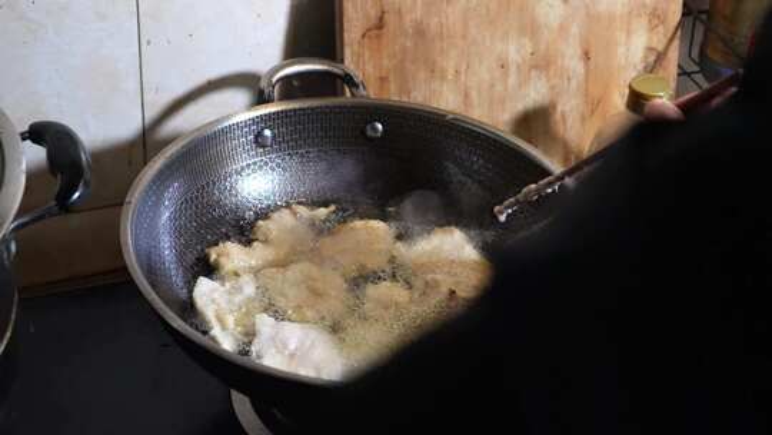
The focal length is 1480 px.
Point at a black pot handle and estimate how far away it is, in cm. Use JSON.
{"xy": [60, 168], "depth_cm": 97.8}
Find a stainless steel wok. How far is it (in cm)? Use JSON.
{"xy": [315, 175], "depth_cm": 119.1}
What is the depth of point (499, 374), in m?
0.613
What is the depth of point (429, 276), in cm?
111.1
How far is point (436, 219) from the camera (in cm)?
118.4
